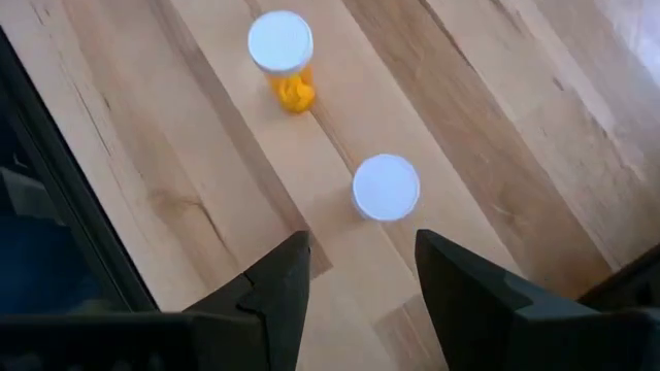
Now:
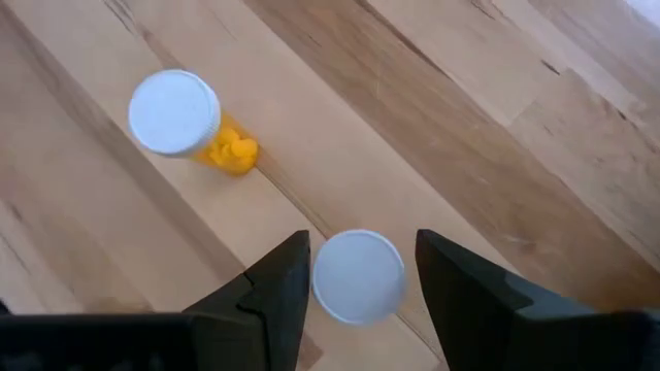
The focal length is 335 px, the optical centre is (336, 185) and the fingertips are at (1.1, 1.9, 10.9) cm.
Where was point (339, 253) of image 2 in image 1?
[373, 170]
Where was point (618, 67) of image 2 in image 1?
[610, 96]
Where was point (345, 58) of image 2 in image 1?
[398, 39]
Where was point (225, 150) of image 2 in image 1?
[290, 90]
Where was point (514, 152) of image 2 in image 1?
[515, 143]
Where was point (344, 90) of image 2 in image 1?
[392, 64]
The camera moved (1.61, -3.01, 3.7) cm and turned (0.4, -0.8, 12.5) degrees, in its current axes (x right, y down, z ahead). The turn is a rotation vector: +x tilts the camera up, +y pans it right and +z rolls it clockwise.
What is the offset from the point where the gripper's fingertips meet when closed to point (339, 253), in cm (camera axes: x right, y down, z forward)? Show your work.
Match in image 1: (373, 170)
Lens distortion: small
Without the rotation = (373, 170) rotated by (-0.4, 0.8, -12.5) degrees = (374, 164)
Shift in y = 164 - 253 = -89 px
Pixels from centre = 164 - 185 = -21 px
Depth = (focal length * move down - pixels from centre * move ahead) / shift = (335 * (-3.01) - (-21) * 3.7) / (-89) = (-1008.35 - (-77.7)) / (-89) = -930.65 / (-89) = 10.5 cm
Right of the camera = (x - centre x) * depth / focal length = (339 - 336) * 10.5 / 335 = 0.1 cm
Down from the camera = (y - centre y) * depth / focal length = (253 - 185) * 10.5 / 335 = 2.1 cm
Offset = (right, down, depth) - fingertips = (0.1, 2.1, 10.5) - (1.1, 1.9, 10.9) = (-1.0, 0.2, -0.4) cm
Between the fingers? yes
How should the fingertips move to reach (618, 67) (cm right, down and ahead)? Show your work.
Match in image 1: (610, 96)
Lens distortion: small
Without the rotation = (610, 96) rotated by (-0.4, 0.8, -12.5) degrees = (591, 39)
Shift in y = 39 - 67 = -28 px
Pixels from centre = 39 - 185 = -146 px
Depth = (focal length * move down - pixels from centre * move ahead) / shift = (335 * (-3.01) - (-146) * 3.7) / (-28) = (-1008.35 - (-540.2)) / (-28) = -468.15 / (-28) = 16.7 cm
Right of the camera ~ 14.2 cm
Down from the camera ~ -6.0 cm
Offset = (right, down, depth) - fingertips = (14.2, -6.0, 16.7) - (1.1, 1.9, 10.9) = (13.1, -7.9, 5.8) cm
Between the fingers? no
